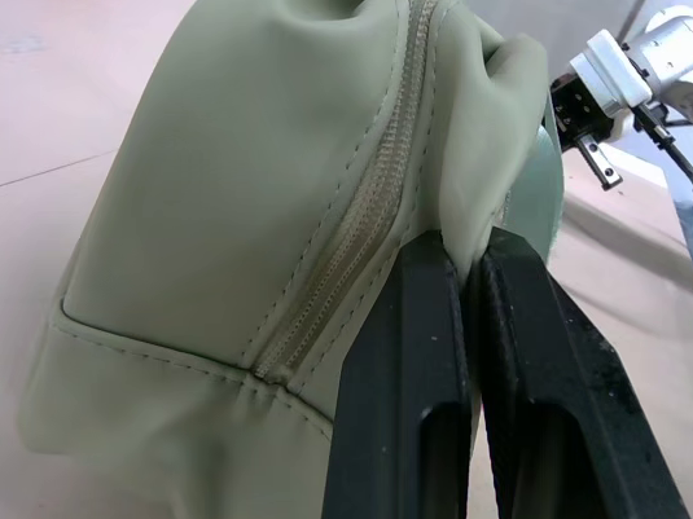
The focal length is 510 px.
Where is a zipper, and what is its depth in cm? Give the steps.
Pixel: (369, 216)
Edge pixels: (288, 380), (428, 41)
Apparent size = √((428 − 288)² + (380 − 41)²) = 367 px
Physical size ≈ 7.4 cm
Depth = focal length × physical size / apparent size = 510 × 7.4 / 367 = 10.3 cm
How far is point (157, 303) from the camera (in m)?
0.104
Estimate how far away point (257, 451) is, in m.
0.105
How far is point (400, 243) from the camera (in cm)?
9.7
